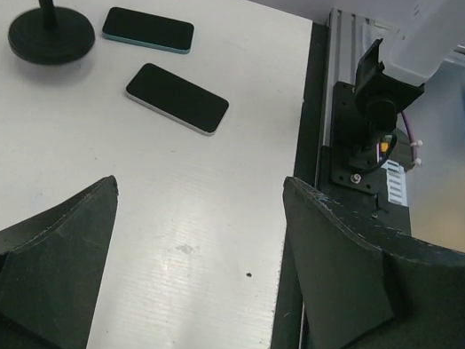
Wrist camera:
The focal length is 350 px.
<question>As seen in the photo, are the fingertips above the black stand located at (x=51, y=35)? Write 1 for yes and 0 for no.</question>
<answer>0</answer>
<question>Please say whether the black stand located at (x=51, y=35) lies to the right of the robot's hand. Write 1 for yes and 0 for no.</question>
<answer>0</answer>
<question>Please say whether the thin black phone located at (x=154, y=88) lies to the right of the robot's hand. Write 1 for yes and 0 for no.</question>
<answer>0</answer>
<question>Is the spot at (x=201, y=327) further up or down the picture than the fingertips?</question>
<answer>down</answer>
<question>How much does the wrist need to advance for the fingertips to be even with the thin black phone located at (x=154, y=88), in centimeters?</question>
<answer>30.8 cm</answer>
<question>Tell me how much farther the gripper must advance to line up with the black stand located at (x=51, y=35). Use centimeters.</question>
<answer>32.9 cm</answer>
